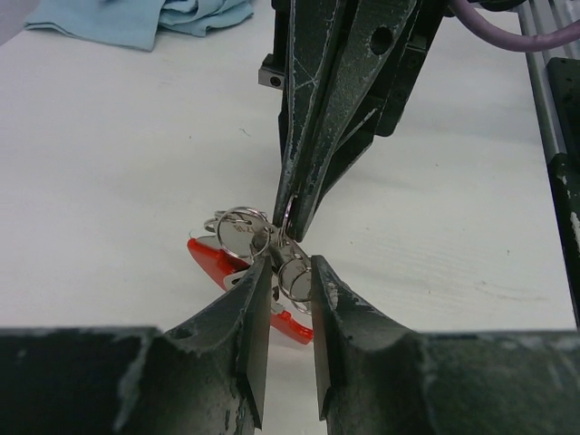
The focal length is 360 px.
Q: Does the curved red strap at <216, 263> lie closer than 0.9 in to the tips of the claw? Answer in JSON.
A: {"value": false}
